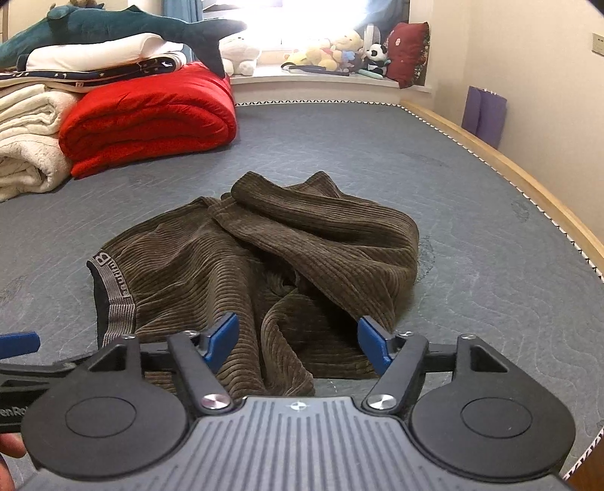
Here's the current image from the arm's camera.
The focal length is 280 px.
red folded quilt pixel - column 150, row 121
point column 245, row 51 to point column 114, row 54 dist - 71.5 cm.
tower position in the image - No tower in this image.
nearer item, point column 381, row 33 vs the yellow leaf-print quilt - Not visible.
